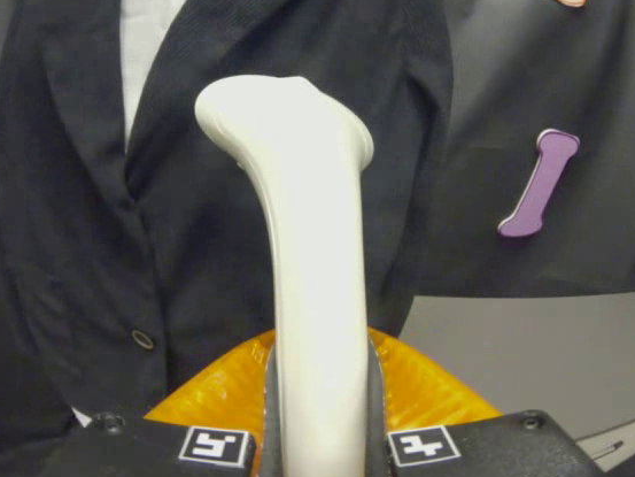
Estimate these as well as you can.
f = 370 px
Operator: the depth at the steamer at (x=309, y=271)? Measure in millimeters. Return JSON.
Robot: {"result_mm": 115}
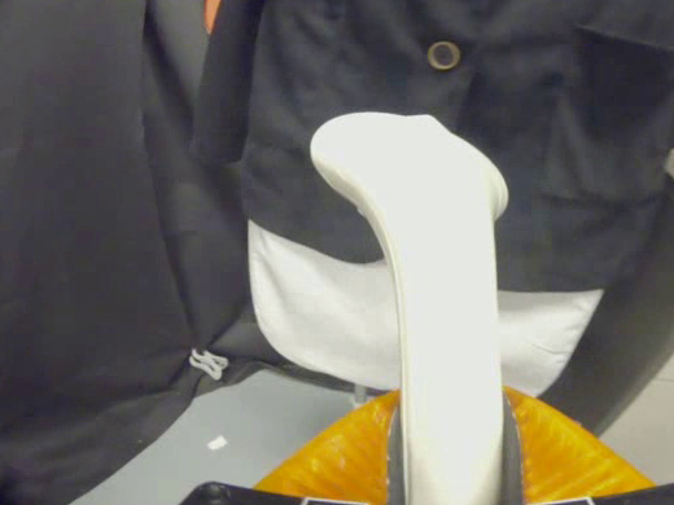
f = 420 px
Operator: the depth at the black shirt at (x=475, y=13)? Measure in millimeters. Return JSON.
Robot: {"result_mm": 232}
